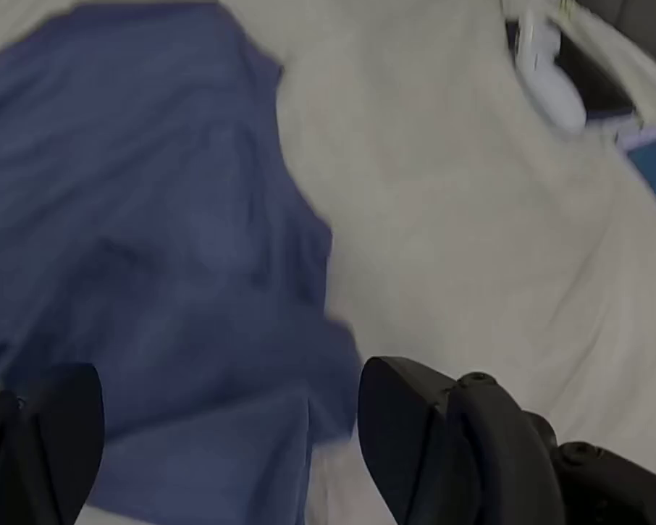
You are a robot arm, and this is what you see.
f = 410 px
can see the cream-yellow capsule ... no
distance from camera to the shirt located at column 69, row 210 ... 24.8 cm
